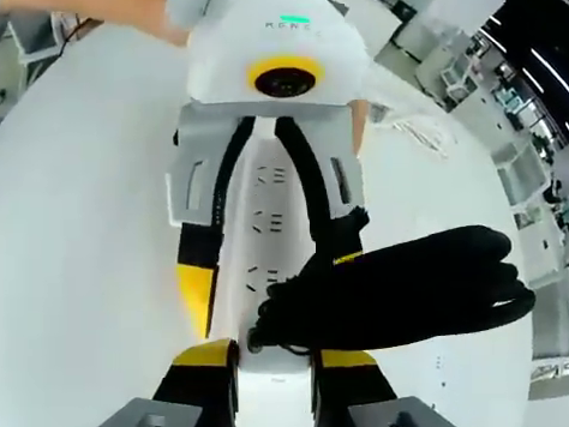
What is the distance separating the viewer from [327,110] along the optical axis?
137 millimetres

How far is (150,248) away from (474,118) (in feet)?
9.35

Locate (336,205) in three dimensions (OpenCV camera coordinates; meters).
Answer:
(0.031, -0.005, 0.148)

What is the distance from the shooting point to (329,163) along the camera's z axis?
0.14m

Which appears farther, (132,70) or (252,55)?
(132,70)

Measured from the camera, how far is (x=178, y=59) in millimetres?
295

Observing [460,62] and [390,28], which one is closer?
[390,28]

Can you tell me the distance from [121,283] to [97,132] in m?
0.17

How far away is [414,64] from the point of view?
3.09 metres

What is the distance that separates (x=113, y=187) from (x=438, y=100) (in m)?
3.28

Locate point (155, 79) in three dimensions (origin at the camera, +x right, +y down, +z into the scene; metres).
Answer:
(-0.163, -0.176, 0.264)

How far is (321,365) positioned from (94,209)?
214 millimetres

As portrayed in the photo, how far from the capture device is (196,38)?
74mm

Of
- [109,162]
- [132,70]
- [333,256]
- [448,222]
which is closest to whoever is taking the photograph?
[333,256]

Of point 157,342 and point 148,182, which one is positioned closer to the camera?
point 157,342

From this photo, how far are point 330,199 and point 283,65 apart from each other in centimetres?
8.5

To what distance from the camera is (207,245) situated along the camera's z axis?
0.420 ft

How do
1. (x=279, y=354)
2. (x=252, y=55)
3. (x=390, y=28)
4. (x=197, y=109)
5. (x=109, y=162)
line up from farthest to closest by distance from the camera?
(x=390, y=28)
(x=109, y=162)
(x=197, y=109)
(x=279, y=354)
(x=252, y=55)

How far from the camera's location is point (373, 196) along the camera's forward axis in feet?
1.00

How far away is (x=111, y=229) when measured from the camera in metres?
0.18

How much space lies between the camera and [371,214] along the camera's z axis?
0.953ft

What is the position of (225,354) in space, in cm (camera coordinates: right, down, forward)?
(-2.4, 5.8, 9.1)

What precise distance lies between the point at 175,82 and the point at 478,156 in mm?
789
